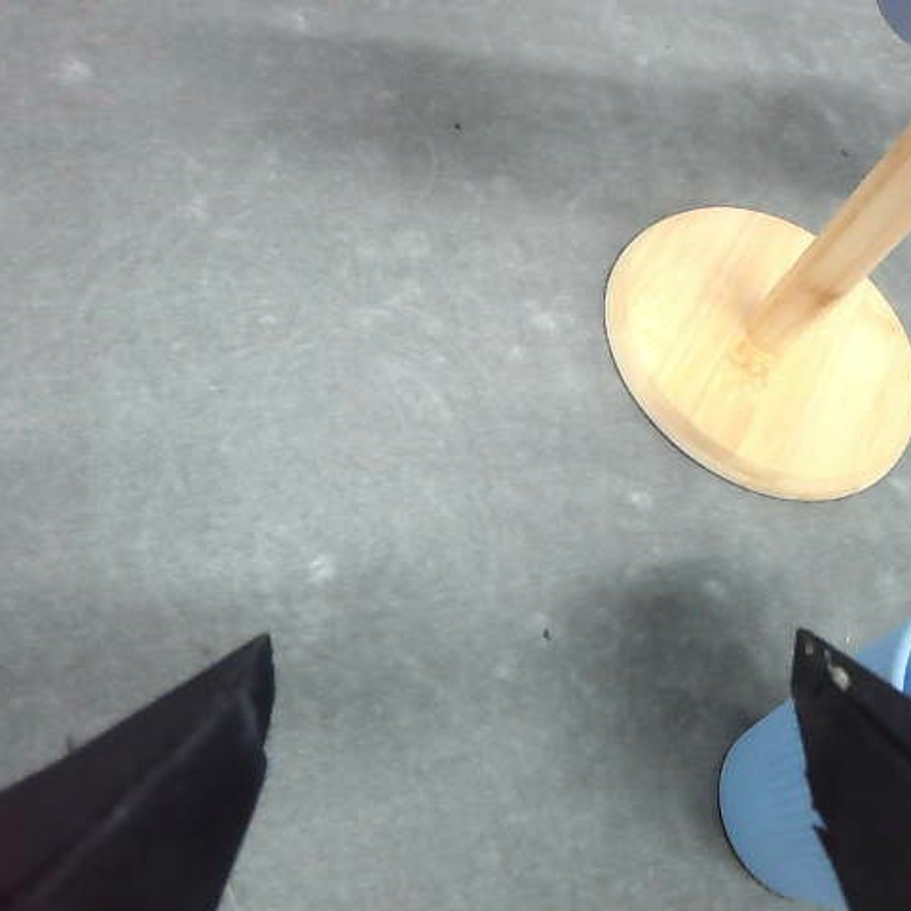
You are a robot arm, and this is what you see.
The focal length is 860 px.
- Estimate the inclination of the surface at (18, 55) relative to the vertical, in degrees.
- 90°
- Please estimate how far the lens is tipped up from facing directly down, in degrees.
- 31°
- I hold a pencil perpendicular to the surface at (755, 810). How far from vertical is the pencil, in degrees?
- 82°
